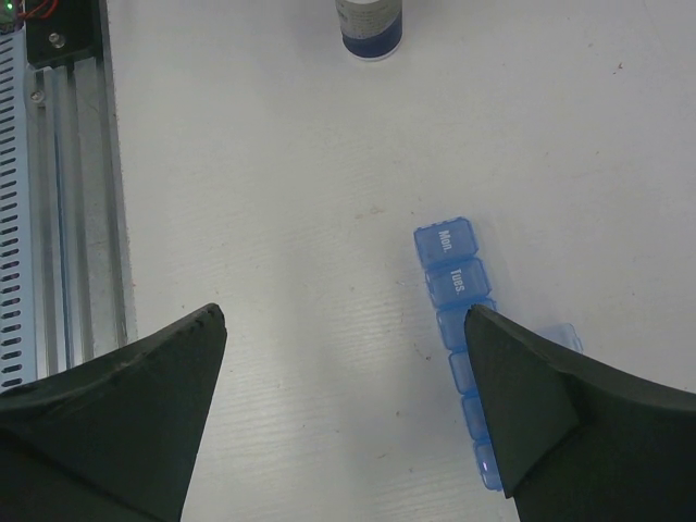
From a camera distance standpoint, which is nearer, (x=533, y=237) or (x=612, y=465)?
(x=612, y=465)

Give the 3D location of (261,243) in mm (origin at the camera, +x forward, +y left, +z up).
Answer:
(327, 68, 16)

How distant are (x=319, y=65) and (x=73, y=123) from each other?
0.755 feet

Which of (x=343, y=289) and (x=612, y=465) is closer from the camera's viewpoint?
(x=612, y=465)

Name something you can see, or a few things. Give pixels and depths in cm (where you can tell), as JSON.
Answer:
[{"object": "dark blue band", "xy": [373, 47]}, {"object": "strip", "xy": [456, 285], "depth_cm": 27.9}, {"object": "aluminium rail", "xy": [65, 219], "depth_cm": 36.0}]

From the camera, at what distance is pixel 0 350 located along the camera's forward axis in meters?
0.341

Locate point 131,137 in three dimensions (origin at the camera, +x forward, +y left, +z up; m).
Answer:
(0.365, 0.190, 0.110)

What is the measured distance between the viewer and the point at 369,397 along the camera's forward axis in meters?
0.293

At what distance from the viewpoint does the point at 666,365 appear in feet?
0.893

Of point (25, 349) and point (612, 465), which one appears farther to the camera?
point (25, 349)

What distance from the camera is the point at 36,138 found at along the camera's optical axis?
0.383m

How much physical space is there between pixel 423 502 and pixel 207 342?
0.213m

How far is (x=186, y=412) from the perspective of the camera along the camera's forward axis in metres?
0.116

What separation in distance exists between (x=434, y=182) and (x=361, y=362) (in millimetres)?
144

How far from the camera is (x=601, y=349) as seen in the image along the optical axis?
0.917ft

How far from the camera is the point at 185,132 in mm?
358

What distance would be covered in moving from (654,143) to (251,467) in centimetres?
37.0

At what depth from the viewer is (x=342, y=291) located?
0.311 meters
